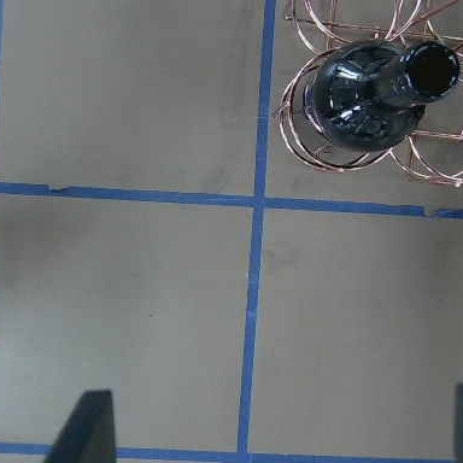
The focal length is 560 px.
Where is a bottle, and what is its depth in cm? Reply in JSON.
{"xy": [369, 93], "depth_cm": 32.2}
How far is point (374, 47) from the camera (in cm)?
34.4
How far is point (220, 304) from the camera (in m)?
0.515
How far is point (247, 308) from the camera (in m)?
0.516
